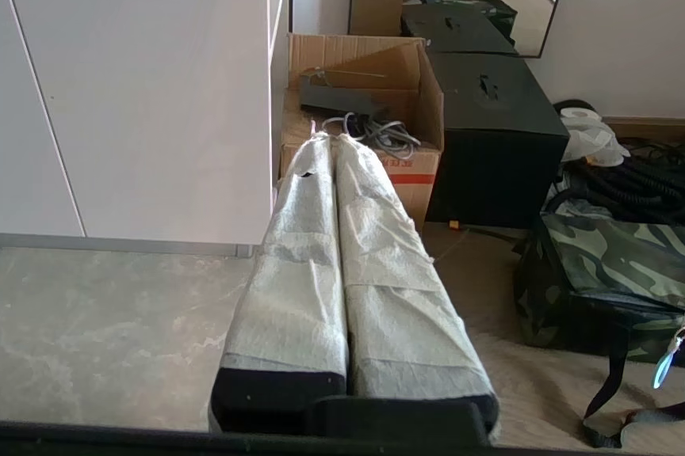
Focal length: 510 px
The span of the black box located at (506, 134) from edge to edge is 23 cm.
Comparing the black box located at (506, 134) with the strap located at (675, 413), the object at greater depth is the black box.
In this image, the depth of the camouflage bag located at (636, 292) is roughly 79 cm.
